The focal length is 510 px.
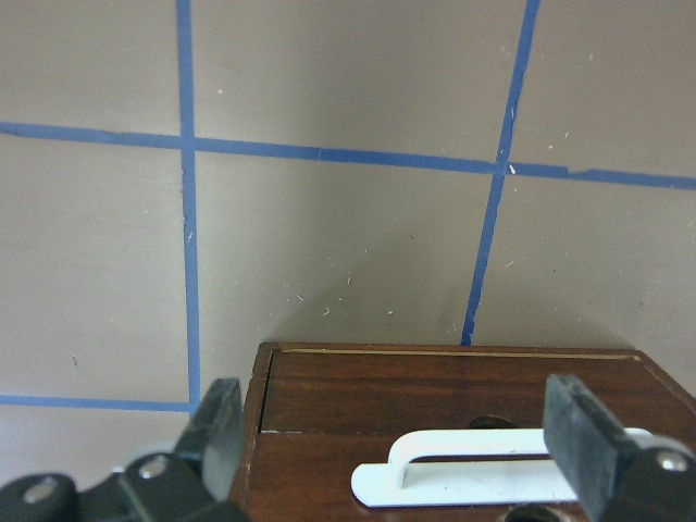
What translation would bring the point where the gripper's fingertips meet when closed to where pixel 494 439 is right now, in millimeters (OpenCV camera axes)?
(67, 64, 130)

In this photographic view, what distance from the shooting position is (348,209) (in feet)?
1.32

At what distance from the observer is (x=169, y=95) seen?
365 millimetres

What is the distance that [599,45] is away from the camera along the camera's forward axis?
369 millimetres

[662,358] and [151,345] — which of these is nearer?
[151,345]

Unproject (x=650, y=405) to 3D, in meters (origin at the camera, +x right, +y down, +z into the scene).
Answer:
(0.230, 0.114, 0.396)

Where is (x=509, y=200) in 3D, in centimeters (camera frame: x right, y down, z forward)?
(12.3, -4.8, 40.9)

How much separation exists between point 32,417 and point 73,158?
24.6cm

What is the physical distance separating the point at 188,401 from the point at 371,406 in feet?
0.62

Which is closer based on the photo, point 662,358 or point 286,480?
point 286,480

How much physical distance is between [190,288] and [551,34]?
339mm

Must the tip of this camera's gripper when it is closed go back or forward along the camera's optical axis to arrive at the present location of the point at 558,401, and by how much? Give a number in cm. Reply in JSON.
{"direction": "back", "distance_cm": 2.6}

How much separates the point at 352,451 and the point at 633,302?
291 mm

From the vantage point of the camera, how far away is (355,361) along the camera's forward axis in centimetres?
42.1

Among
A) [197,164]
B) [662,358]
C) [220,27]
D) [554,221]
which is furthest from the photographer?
[662,358]

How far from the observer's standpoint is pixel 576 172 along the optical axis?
1.324ft

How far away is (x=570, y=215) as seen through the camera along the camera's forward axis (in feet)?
1.37

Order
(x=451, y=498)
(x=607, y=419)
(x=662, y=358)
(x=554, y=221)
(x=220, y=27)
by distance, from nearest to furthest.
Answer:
(x=607, y=419) → (x=451, y=498) → (x=220, y=27) → (x=554, y=221) → (x=662, y=358)

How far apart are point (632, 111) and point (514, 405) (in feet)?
0.79

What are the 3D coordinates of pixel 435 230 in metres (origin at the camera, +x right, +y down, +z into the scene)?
(0.064, -0.024, 0.414)

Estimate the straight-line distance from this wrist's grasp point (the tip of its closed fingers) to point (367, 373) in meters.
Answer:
0.25

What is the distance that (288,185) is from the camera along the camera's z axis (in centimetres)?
39.4

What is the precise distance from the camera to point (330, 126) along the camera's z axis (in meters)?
0.38

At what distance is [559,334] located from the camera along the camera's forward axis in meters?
0.46

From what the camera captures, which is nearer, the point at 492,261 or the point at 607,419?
the point at 607,419

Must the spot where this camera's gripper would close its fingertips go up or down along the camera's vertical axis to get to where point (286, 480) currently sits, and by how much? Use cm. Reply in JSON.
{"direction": "down", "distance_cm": 9.1}

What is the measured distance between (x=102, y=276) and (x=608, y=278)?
42.5cm
